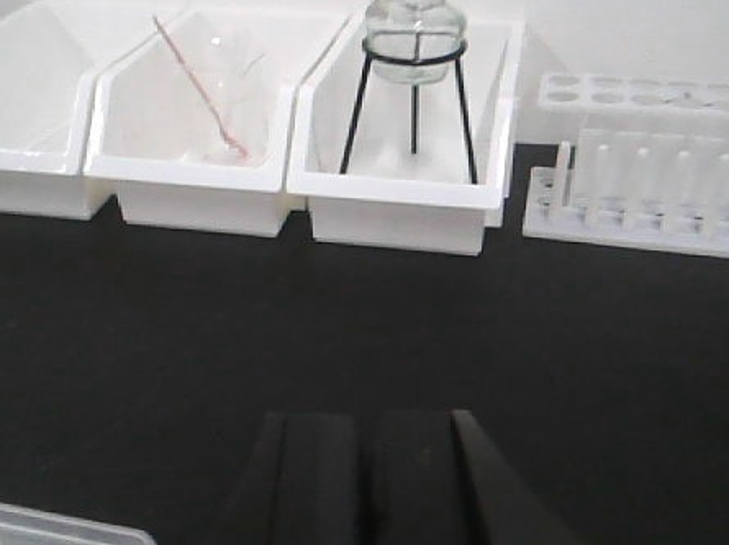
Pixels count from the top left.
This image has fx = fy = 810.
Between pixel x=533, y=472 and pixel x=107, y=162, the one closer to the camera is pixel x=533, y=472.
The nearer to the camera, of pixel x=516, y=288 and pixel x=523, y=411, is pixel x=523, y=411.
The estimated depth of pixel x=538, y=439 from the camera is 45.0 centimetres.
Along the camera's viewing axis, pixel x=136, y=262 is 60.8 centimetres out.
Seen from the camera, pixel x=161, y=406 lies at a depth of 47.7 centimetres.
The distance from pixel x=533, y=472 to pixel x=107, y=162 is 38.3 centimetres.
